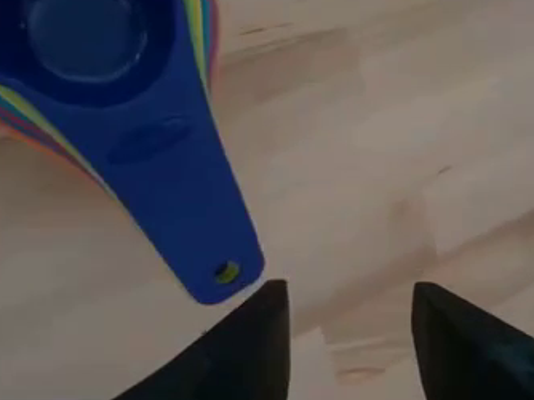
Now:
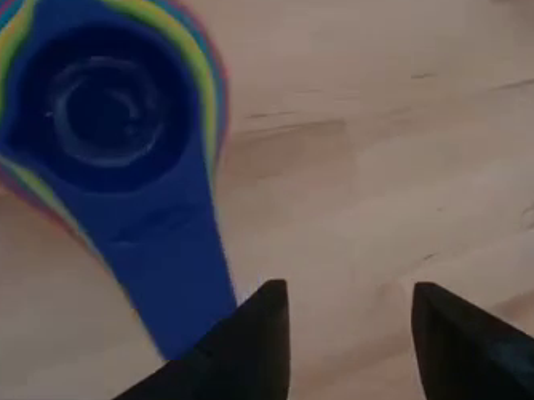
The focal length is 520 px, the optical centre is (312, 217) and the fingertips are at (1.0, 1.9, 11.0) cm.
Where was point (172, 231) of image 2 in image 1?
[171, 148]
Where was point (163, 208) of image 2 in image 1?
[158, 121]
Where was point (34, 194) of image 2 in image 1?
[24, 118]
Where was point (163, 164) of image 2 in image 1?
[152, 73]
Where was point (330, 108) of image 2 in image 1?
[327, 16]
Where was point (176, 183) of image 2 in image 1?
[168, 94]
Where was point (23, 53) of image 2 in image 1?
out of view
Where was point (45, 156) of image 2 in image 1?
[24, 71]
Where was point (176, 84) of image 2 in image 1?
out of view
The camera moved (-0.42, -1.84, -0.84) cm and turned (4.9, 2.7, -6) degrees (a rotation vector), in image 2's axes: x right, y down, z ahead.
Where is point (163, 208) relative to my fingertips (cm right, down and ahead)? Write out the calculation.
Match in image 1: (158, 121)
Lens distortion: small
Corrected for the turn = (158, 121) rotated by (-4.9, -2.7, 6) degrees = (142, 148)
Shift in y = 148 − 208 = -60 px
Pixels from centre = 148 − 217 = -69 px
Depth = (focal length × move down − pixels from centre × move ahead) / shift = (520 × (-1.84) − (-69) × (-0.84)) / (-60) = (-956.8 − 57.96) / (-60) = -1014.76 / (-60) = 16.9 cm
Right of the camera = (x − centre x) × depth / focal length = (163 − 312) × 16.9 / 520 = -4.8 cm
Down from the camera = (y − centre y) × depth / focal length = (208 − 217) × 16.9 / 520 = -0.3 cm
Offset = (right, down, depth) − fingertips = (-4.8, -0.3, 16.9) − (1.0, 1.9, 11.0) = (-5.8, -2.2, 5.9) cm
Would closing now pinch that exact spot? no
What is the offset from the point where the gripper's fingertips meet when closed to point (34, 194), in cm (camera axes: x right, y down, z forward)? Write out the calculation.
Match in image 1: (24, 118)
Lens distortion: small
Corrected for the turn = (24, 118) rotated by (-4.9, -2.7, 6) degrees = (6, 130)
Shift in y = 130 − 194 = -64 px
Pixels from centre = 130 − 217 = -87 px
Depth = (focal length × move down − pixels from centre × move ahead) / shift = (520 × (-1.84) − (-87) × (-0.84)) / (-64) = (-956.8 − 73.08) / (-64) = -1029.88 / (-64) = 16.1 cm
Right of the camera = (x − centre x) × depth / focal length = (34 − 312) × 16.1 / 520 = -8.6 cm
Down from the camera = (y − centre y) × depth / focal length = (194 − 217) × 16.1 / 520 = -0.7 cm
Offset = (right, down, depth) − fingertips = (-8.6, -0.7, 16.1) − (1.0, 1.9, 11.0) = (-9.6, -2.6, 5.1) cm
Would closing now pinch that exact spot? no
